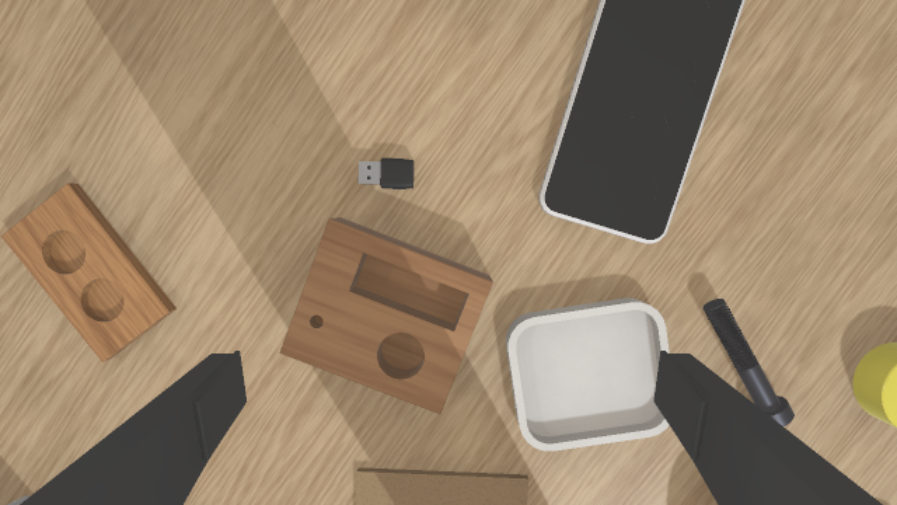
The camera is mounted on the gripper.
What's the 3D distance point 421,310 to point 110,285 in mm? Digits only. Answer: 174
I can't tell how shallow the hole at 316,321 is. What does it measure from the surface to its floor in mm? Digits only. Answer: 9
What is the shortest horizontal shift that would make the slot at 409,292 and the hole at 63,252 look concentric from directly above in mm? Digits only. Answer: 189
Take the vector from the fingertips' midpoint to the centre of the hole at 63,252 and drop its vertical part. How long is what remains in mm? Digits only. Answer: 211
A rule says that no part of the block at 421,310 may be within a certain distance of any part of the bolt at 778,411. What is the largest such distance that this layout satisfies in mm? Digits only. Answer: 115
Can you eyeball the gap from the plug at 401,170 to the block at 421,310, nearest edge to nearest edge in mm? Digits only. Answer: 21
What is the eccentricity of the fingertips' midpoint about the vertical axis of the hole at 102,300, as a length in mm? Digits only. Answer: 191
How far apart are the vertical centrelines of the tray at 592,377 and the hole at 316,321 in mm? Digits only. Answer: 147
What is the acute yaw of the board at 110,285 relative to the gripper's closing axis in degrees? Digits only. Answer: 54
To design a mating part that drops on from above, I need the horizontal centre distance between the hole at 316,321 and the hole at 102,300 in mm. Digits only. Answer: 122
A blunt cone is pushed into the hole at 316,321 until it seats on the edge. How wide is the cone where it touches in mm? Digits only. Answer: 7
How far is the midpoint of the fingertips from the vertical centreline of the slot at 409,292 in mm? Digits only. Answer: 22
